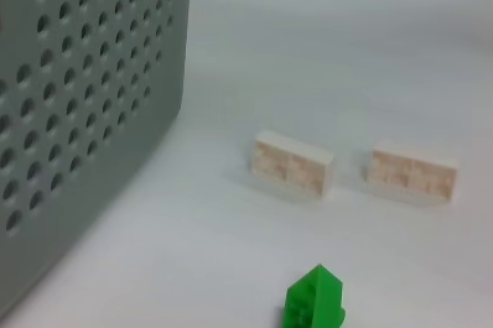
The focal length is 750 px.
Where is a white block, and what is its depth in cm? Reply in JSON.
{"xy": [284, 159], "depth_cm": 29.1}
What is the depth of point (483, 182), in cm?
30.0
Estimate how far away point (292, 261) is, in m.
0.255
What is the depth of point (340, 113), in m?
0.344
